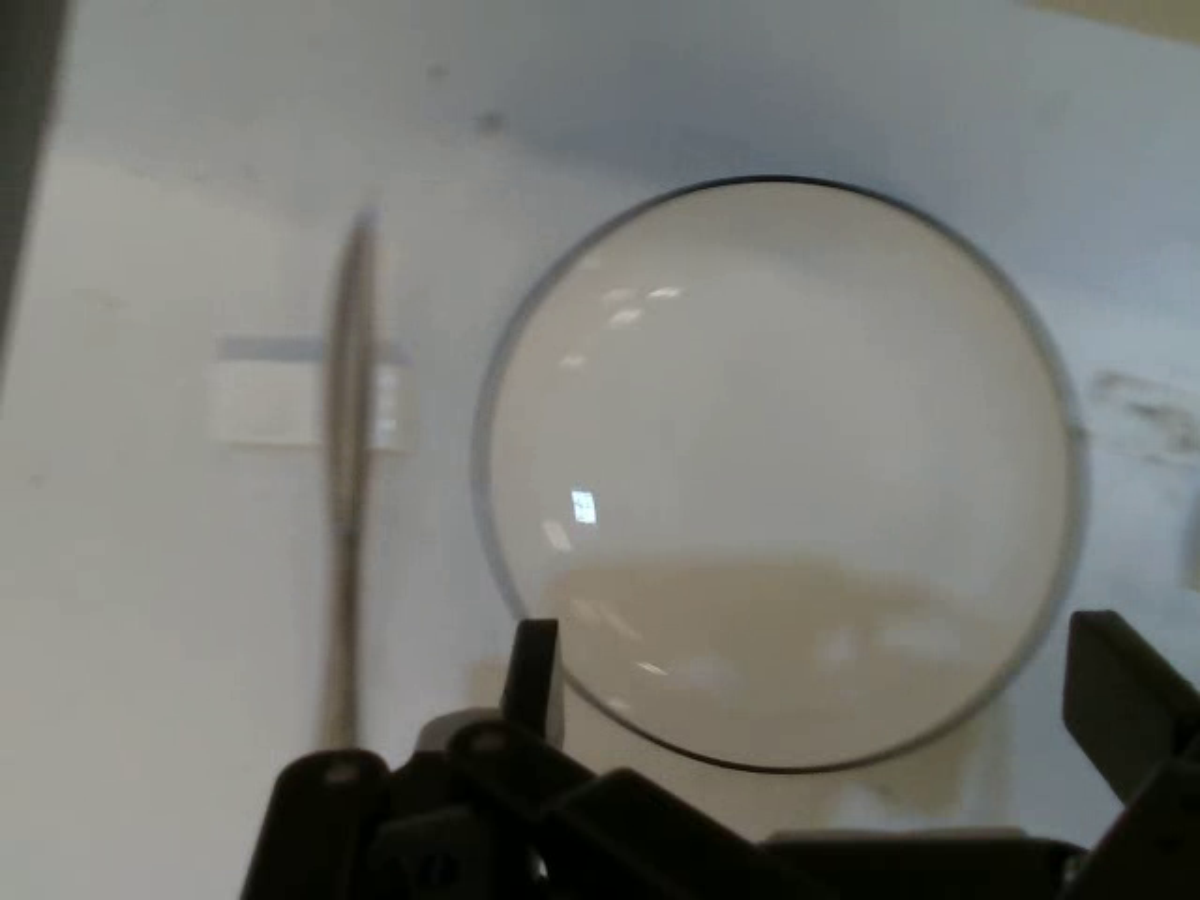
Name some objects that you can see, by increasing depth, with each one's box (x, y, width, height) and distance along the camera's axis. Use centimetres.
- white plate: [476, 180, 604, 591], 37.7 cm
- silver knife: [321, 212, 54, 536], 41.8 cm

